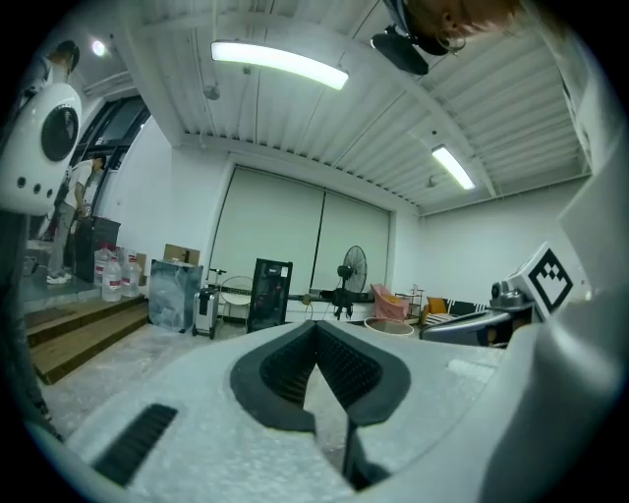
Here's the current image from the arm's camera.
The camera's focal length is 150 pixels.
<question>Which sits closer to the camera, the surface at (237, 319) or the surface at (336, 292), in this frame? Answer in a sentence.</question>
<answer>That's the surface at (237, 319).</answer>
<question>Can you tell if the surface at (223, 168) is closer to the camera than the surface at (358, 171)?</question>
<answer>Yes.</answer>
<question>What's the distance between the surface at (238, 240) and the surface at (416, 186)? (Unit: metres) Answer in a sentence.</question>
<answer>It comes to 3.71 meters.</answer>
